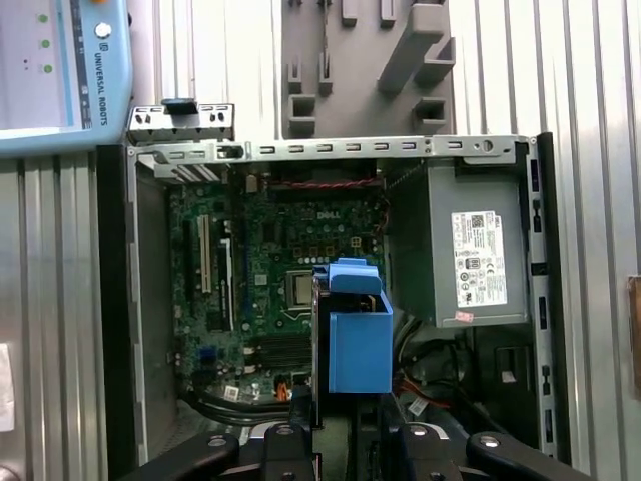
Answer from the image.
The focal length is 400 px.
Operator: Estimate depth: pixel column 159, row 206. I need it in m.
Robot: Close to 0.425 m.
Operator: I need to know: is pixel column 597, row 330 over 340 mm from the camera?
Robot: Yes
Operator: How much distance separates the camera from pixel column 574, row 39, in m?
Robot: Looks like 0.506 m.
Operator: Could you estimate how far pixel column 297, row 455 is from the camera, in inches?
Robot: It's about 3.8 in away.
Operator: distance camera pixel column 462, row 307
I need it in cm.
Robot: Around 32.4 cm.
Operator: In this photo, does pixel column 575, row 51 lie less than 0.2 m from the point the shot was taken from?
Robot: No
